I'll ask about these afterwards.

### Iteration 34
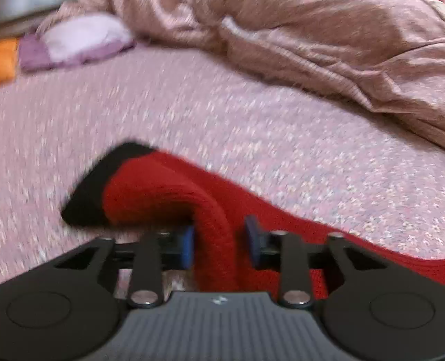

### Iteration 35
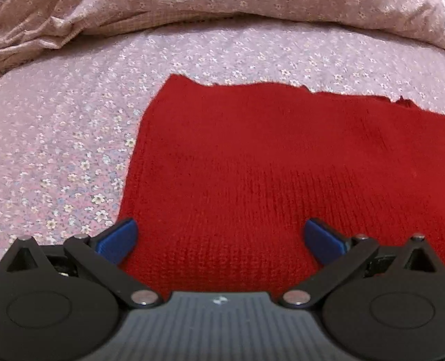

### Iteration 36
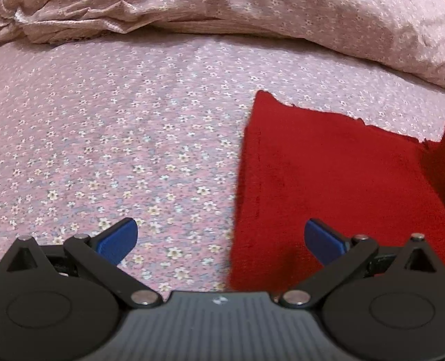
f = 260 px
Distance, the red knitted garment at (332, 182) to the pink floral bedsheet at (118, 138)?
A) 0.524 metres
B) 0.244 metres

B

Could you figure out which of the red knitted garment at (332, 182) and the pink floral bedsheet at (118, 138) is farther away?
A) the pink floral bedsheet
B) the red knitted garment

A

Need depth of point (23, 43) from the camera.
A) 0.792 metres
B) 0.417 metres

B

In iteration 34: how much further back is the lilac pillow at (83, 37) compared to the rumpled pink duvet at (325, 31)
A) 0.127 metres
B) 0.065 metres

A

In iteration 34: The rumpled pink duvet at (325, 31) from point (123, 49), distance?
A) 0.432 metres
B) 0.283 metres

A

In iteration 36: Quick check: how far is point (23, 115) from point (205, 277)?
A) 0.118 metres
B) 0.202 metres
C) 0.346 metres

C

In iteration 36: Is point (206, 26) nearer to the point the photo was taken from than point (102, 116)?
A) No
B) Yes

A

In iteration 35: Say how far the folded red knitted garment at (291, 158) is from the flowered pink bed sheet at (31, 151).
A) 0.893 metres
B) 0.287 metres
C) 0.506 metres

B

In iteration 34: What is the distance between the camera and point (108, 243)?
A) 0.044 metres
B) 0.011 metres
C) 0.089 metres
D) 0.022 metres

C

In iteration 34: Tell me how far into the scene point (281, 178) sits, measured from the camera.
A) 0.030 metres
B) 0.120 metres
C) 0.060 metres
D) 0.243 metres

D

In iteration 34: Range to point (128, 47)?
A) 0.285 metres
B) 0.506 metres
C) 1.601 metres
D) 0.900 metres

B

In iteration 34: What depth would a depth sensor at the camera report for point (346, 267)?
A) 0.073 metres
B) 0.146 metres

A

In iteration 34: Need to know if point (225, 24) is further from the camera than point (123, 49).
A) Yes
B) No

B

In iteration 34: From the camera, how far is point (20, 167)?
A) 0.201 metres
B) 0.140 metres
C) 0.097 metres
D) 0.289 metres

A

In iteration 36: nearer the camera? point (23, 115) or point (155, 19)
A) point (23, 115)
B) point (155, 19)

A

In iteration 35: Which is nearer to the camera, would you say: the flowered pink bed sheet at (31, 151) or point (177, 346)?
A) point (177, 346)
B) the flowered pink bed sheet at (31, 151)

A

